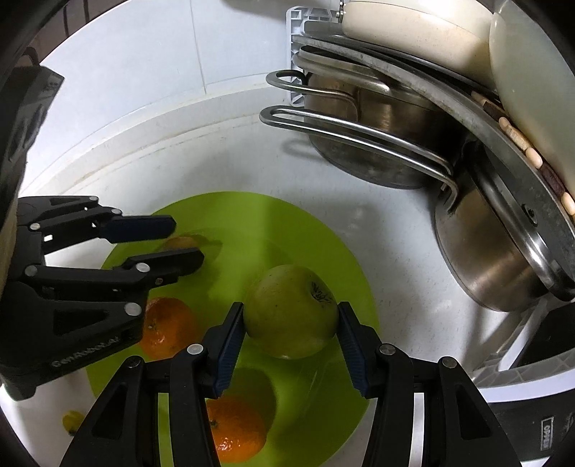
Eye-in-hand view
**Question:** Grasp planning: width of the green apple at (291, 308), in centimeters?
**Answer:** 4.5

